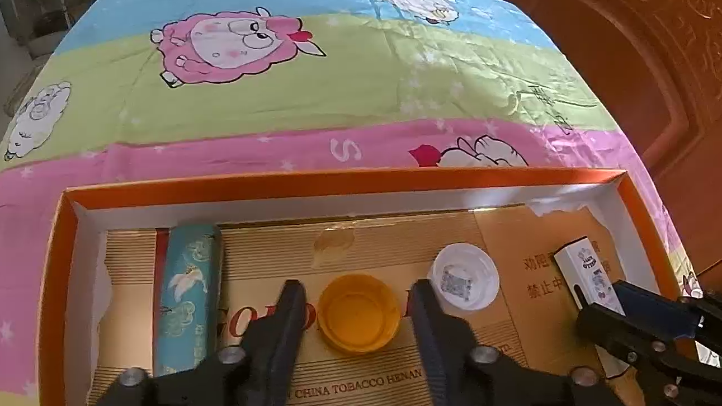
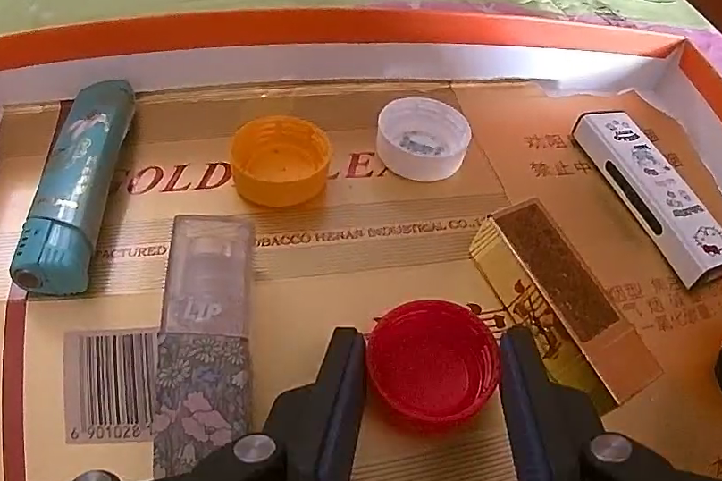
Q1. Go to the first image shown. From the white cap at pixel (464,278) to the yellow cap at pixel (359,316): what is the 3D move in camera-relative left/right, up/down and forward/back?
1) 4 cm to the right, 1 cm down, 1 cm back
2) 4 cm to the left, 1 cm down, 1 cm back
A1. 2

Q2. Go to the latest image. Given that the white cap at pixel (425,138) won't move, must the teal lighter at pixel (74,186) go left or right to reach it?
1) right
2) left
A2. 1

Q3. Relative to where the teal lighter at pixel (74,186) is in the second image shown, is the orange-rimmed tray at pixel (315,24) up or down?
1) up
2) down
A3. 1

